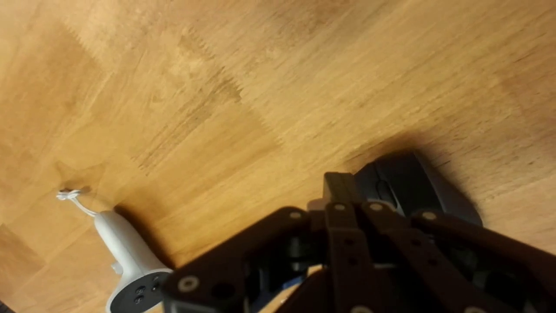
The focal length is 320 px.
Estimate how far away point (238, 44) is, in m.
0.21
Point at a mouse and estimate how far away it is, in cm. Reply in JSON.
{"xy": [411, 184], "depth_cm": 19.4}
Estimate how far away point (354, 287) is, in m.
0.08
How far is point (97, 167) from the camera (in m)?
0.31
